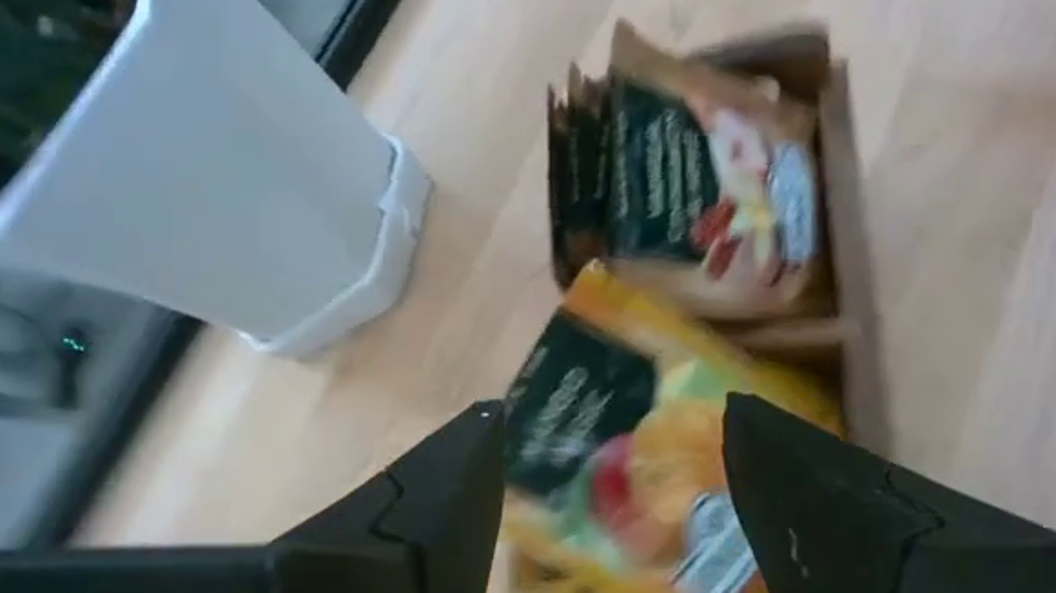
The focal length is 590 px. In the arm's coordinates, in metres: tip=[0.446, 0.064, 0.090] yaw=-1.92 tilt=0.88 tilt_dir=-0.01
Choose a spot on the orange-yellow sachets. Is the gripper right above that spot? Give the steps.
Orange-yellow sachets: pixel (650, 476)
Where the gripper would land: (643, 440)
Offset right in the image ~ 0.001 m
Offset up in the image ~ -0.007 m
Image right, in the arm's axes = (cos(yaw), sin(yaw)) = (cos(-1.92), sin(-1.92)) = (-0.342, -0.940)
Image up, in the arm's axes = (-sin(yaw), cos(yaw)) = (0.940, -0.342)
Move = offset right * image right + offset up * image up = 0.001 * (-0.342, -0.940) + (-0.007) * (0.940, -0.342) = (-0.007, 0.001) m
Target = tip + move = (0.446, 0.064) + (-0.007, 0.001) = (0.439, 0.065) m
Length of the move = sqrt((-0.007)**2 + 0.001**2) = 0.007 m
Lined up (within 0.02 m)? 0.007 < 0.02, so yes
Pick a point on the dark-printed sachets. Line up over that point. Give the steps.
Dark-printed sachets: pixel (668, 165)
Where the gripper would land: (643, 440)
Offset right in the image ~ 0.014 m
Offset up in the image ~ 0.065 m
Image right, in the arm's axes = (cos(yaw), sin(yaw)) = (cos(-1.92), sin(-1.92)) = (-0.342, -0.940)
Image up, in the arm's axes = (-sin(yaw), cos(yaw)) = (0.940, -0.342)
Move = offset right * image right + offset up * image up = 0.014 * (-0.342, -0.940) + 0.065 * (0.940, -0.342) = (0.056, -0.035) m
Target = tip + move = (0.446, 0.064) + (0.056, -0.035) = (0.502, 0.029) m
Length of the move = sqrt(0.056**2 + (-0.035)**2) = 0.066 m
Lined up before moving (within 0.02 m)? 0.066 >= 0.02, so no
